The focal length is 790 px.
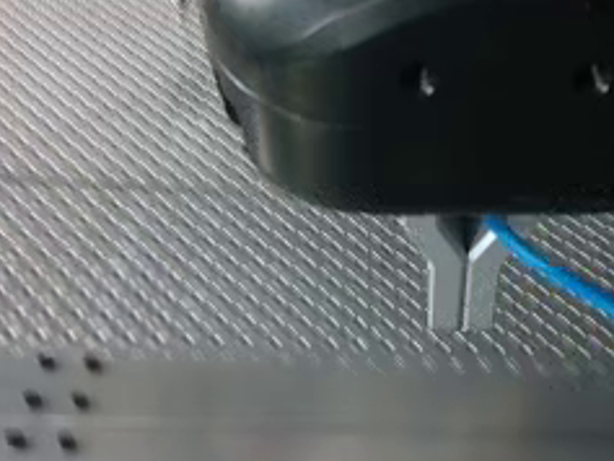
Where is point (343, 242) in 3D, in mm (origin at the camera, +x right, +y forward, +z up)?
(29, 634, -9)

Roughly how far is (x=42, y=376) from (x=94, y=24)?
0.48 m

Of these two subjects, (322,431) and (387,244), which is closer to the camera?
(322,431)

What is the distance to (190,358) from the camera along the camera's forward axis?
0.55m

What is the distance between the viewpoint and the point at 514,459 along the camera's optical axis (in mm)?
478

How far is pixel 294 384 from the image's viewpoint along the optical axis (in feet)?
1.73

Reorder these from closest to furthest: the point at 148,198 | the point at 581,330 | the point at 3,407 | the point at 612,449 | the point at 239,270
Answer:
the point at 612,449 → the point at 3,407 → the point at 581,330 → the point at 239,270 → the point at 148,198

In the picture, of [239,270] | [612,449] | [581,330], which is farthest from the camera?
[239,270]

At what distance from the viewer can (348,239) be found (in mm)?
636

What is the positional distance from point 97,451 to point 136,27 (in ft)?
1.76

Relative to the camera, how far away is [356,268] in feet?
2.01

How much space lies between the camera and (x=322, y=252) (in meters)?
0.63

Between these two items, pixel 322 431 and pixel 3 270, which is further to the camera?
pixel 3 270

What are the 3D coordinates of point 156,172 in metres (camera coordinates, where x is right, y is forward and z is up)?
(-0.128, 0.704, 0.050)

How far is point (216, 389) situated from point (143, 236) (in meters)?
0.17

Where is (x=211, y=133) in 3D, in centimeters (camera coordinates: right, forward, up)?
(-8.7, 74.8, 8.9)

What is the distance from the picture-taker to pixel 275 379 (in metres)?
0.53

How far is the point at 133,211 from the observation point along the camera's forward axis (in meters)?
0.67

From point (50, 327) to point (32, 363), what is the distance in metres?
0.03

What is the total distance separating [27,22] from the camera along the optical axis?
0.90 meters

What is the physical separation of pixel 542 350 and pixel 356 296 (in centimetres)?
14.3

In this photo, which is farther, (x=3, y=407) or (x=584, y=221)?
(x=584, y=221)

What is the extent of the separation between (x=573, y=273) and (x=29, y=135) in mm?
490
